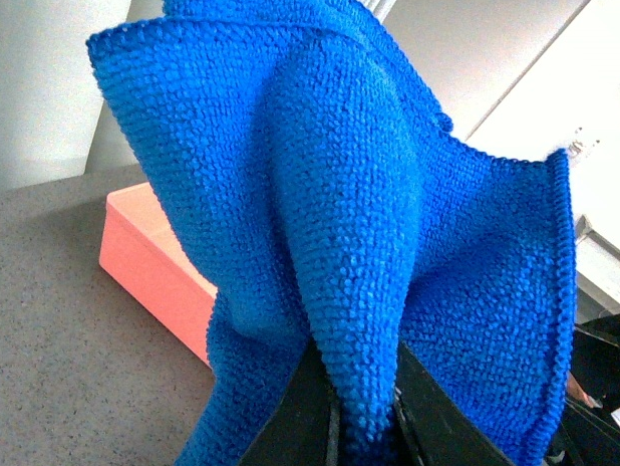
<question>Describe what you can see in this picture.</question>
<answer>A bunched-up blue cloth fills the middle of the view, with a salmon-pink box-like object behind it on a speckled grey surface and part of a dark gripper at the lower right.</answer>
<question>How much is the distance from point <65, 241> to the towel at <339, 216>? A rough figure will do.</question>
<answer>479 millimeters.</answer>
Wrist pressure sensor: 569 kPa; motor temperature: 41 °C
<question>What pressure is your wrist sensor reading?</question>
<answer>The wrist pressure sensor reads 569 kPa.</answer>
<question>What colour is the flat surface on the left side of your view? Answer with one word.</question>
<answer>Grey</answer>
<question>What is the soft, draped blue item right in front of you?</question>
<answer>It is a blue cloth, like a towel.</answer>
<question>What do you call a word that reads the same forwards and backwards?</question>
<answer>A palindrome</answer>
